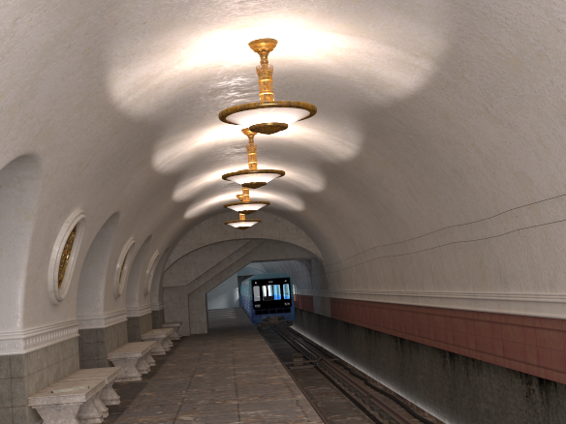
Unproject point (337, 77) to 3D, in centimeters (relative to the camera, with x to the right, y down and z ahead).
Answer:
(64, -157, 1007)

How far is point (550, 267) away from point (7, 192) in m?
5.61

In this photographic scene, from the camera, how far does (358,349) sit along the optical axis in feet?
78.1

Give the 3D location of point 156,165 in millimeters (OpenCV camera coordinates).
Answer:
(-1984, -737, 13483)

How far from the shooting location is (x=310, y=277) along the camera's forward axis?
3454 centimetres

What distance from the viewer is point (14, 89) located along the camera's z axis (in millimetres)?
6343

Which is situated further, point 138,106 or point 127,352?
point 127,352

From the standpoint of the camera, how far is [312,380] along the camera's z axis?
914 inches

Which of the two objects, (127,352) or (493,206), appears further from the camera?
(127,352)

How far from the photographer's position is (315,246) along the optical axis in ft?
91.9

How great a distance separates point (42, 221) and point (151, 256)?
12965 millimetres

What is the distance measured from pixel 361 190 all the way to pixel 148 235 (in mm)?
5728

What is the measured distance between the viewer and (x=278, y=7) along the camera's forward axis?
7.77m

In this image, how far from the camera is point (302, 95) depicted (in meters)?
11.2

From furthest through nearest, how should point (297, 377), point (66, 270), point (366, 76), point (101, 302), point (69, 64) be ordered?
1. point (297, 377)
2. point (101, 302)
3. point (66, 270)
4. point (366, 76)
5. point (69, 64)

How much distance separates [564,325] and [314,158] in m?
7.61

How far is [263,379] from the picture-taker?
13.9 meters

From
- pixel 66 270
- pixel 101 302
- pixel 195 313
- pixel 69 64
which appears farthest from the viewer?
pixel 195 313

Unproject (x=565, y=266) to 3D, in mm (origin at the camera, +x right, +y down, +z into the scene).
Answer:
(2812, 545, 8556)

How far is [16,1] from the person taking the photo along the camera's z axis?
531cm

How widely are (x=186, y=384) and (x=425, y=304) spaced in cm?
427

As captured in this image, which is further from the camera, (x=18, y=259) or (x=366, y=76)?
(x=366, y=76)

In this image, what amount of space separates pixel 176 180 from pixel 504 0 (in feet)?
34.8
